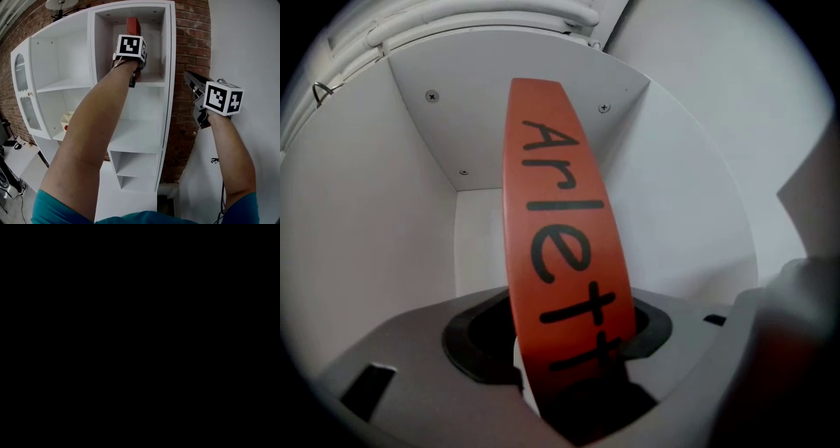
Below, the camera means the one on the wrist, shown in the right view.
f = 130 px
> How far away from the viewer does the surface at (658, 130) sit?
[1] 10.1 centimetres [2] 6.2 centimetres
1
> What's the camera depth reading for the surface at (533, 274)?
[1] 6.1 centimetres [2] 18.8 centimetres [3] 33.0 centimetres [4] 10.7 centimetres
1
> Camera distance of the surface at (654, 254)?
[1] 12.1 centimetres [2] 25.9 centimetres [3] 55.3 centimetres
1
